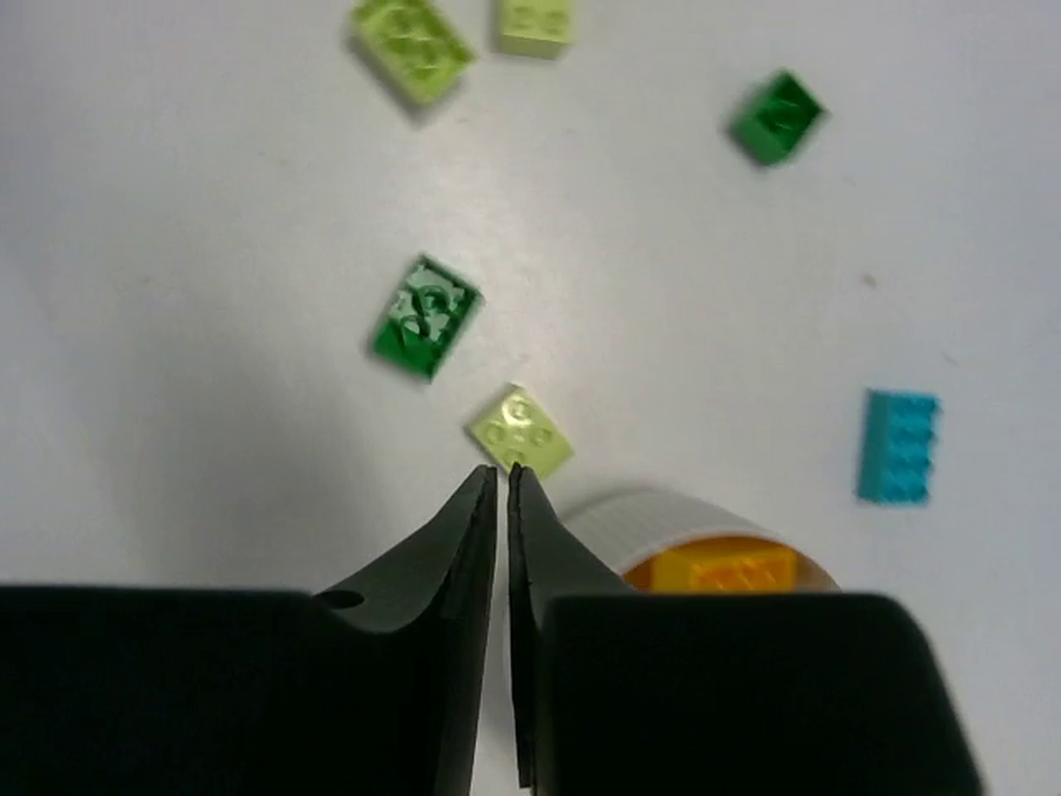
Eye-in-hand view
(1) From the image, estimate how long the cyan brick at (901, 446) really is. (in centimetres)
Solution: 6.2 cm
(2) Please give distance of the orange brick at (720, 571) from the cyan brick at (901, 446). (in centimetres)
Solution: 17.6 cm
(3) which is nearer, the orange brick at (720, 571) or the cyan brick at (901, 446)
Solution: the orange brick
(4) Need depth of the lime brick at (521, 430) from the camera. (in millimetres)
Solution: 308 mm
